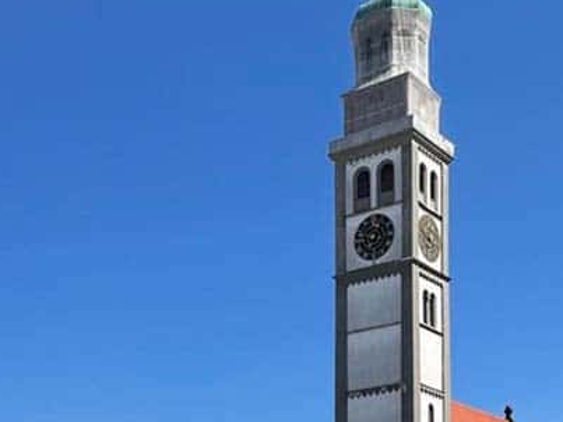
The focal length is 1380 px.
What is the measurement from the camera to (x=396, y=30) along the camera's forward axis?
222 ft

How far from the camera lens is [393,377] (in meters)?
61.0

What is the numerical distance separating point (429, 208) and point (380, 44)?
9.04 metres

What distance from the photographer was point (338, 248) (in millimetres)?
65073

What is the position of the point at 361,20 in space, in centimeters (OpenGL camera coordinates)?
(397, 947, -6912)

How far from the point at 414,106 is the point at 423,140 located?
187 cm

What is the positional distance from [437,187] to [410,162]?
2806mm

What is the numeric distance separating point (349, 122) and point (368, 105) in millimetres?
1273

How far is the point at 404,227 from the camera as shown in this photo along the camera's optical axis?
206 feet

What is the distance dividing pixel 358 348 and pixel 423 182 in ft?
27.9

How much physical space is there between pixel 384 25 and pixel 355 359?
16.8 metres

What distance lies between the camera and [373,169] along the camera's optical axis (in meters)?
65.3

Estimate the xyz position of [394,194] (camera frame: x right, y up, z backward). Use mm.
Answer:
(5235, 741, -63820)

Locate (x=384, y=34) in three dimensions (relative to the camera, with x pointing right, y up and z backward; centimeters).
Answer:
(507, 865, -6805)

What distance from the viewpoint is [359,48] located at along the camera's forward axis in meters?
69.1

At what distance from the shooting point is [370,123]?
66587mm

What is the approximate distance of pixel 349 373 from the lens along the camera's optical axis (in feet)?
206

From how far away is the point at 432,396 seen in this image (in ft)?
203
